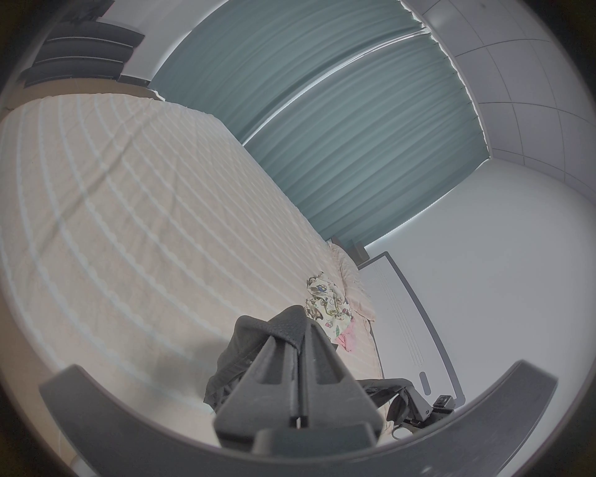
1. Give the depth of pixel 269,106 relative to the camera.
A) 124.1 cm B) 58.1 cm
A
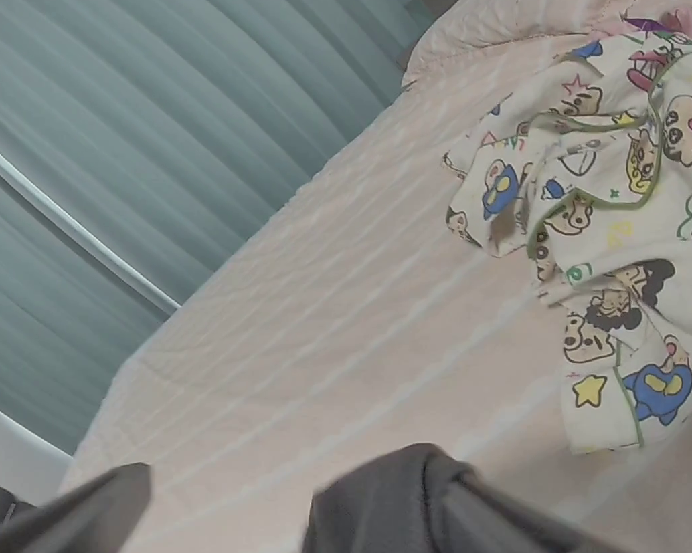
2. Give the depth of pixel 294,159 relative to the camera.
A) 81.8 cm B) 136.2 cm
B
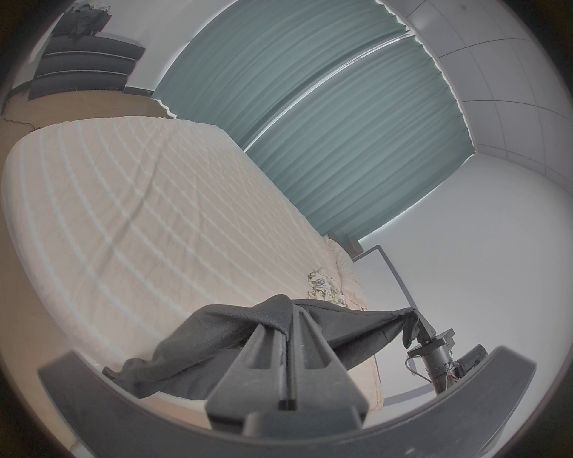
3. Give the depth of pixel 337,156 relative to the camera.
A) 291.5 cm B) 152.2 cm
B
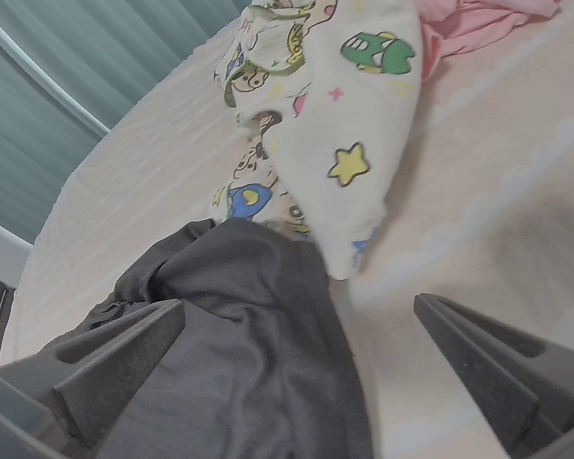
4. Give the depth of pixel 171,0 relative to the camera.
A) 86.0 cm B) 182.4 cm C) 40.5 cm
A
